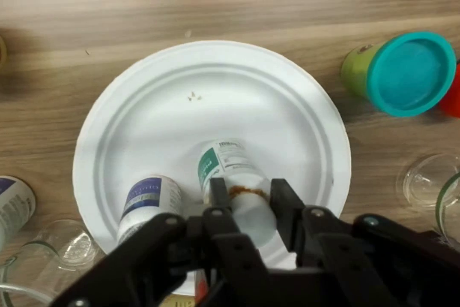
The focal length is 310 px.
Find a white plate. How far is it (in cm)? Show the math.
Pixel: (217, 115)
Endpoints: (74, 159), (339, 116)
Size in the image = sqrt((339 - 74)**2 + (159 - 116)**2) = 268 px
Physical size ~ 20.2 cm
Depth = focal length * physical size / size in the image = 310 * 20.2 / 268 = 23.4 cm
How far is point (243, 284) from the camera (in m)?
0.080
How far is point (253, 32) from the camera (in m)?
0.231
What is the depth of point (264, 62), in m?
0.220
